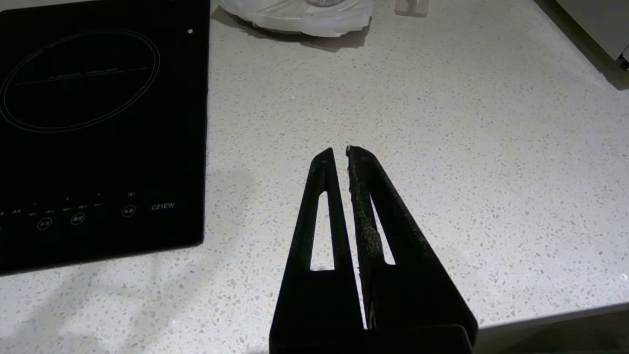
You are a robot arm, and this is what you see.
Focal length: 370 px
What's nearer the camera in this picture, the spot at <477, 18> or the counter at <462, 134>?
the counter at <462, 134>
